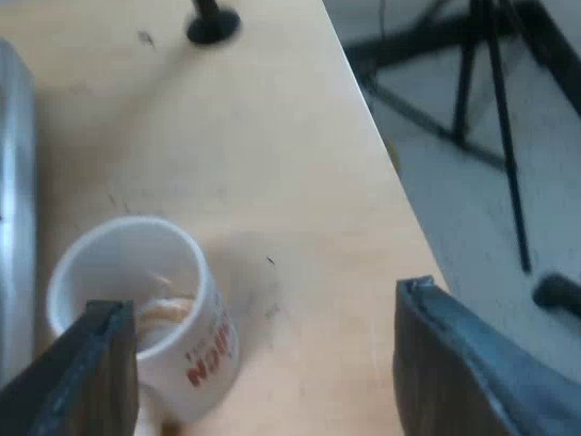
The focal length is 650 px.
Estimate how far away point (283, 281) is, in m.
0.425
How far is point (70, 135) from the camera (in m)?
0.535
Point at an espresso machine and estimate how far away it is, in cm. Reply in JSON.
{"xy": [0, 171], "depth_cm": 43.3}
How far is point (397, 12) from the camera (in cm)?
150.7
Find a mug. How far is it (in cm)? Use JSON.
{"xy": [197, 340], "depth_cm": 32.8}
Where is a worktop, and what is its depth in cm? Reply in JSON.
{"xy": [251, 138], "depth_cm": 50.2}
